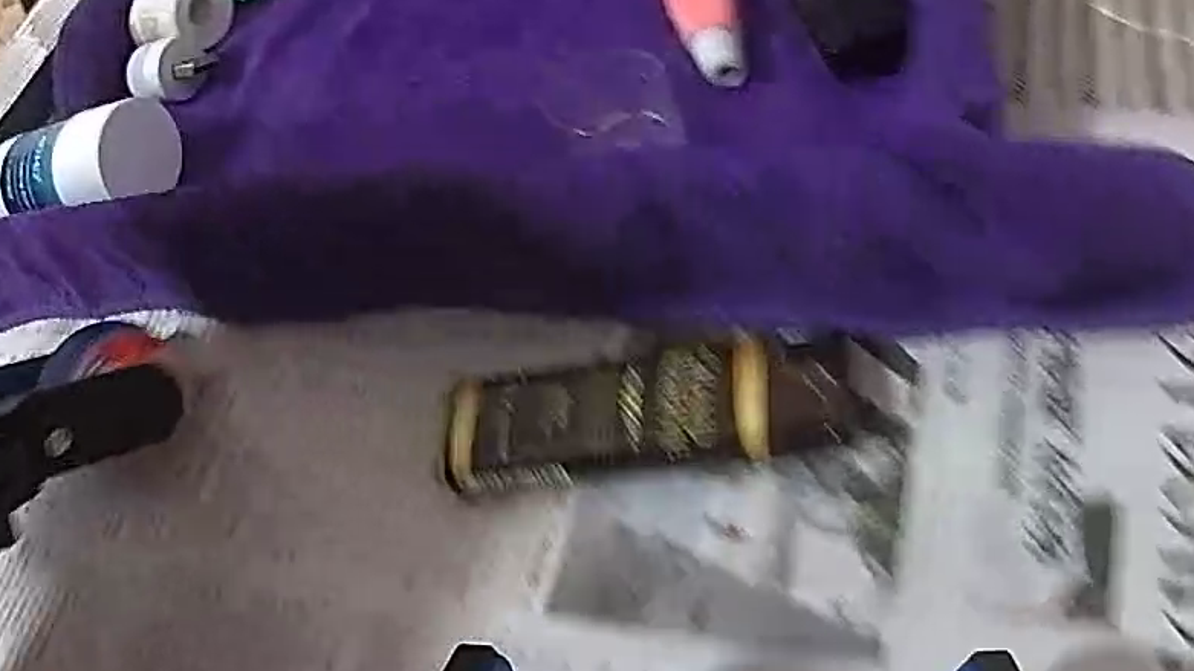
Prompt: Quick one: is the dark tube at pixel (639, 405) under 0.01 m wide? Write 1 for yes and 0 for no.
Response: 0

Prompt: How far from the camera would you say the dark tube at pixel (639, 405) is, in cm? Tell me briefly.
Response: The estimated depth of the dark tube at pixel (639, 405) from the camera is 16.7 cm.

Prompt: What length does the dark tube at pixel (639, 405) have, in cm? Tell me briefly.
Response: Measured end to end, the dark tube at pixel (639, 405) is approximately 8.8 cm.

